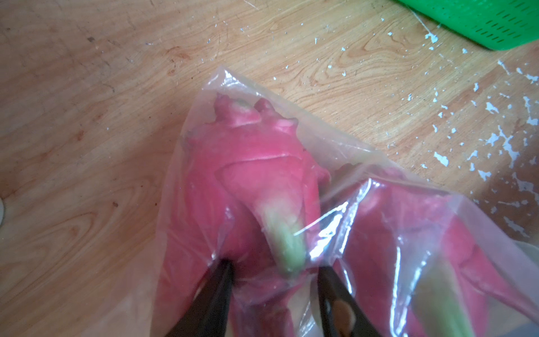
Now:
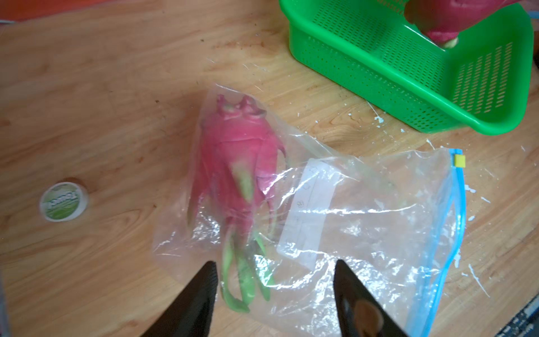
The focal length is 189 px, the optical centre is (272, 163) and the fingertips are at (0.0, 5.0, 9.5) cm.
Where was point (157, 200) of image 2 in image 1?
[117, 195]
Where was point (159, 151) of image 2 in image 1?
[108, 119]
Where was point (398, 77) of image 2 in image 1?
out of view
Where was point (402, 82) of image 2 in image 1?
out of view
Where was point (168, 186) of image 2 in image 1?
[132, 171]
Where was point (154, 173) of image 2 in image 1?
[105, 155]
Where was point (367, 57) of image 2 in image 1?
out of view
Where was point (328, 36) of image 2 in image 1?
out of view
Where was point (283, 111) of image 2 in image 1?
[293, 38]
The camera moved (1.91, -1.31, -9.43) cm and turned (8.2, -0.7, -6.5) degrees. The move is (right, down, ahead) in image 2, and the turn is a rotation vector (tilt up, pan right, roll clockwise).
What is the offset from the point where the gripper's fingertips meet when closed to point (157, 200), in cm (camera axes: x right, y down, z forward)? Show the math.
In image 1: (117, 195)
Lens distortion: small
With the camera's turn undone = (117, 195) rotated by (-8.2, 0.7, 6.5) degrees = (112, 205)
Disparity in x = 112 - 157 = -45 px
Pixels from centre = 112 - 272 = -160 px
Depth = (focal length · move right - pixels from centre · move ahead) / disparity = (189 · 1.91 - (-160) · (-9.43)) / (-45) = (360.99 - 1508.8) / (-45) = -1147.81 / (-45) = 25.5 cm
Right of the camera ≈ -15.6 cm
Down from the camera ≈ 4.8 cm
Offset = (right, down, depth) - fingertips = (-15.6, 4.8, 25.5) - (0.0, 5.0, 9.5) = (-15.6, -0.2, 16.0) cm
Between the fingers? no
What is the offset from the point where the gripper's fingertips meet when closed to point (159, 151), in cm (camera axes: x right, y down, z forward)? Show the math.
In image 1: (108, 119)
Lens distortion: small
With the camera's turn undone = (108, 119) rotated by (-8.2, 0.7, 6.5) degrees = (121, 130)
Disparity in x = 121 - 159 = -38 px
Pixels from centre = 121 - 272 = -151 px
Depth = (focal length · move right - pixels from centre · move ahead) / disparity = (189 · 1.91 - (-151) · (-9.43)) / (-38) = (360.99 - 1423.93) / (-38) = -1062.94 / (-38) = 28.0 cm
Right of the camera ≈ -16.8 cm
Down from the camera ≈ -1.6 cm
Offset = (right, down, depth) - fingertips = (-16.8, -1.6, 28.0) - (0.0, 5.0, 9.5) = (-16.8, -6.6, 18.5) cm
Between the fingers? no
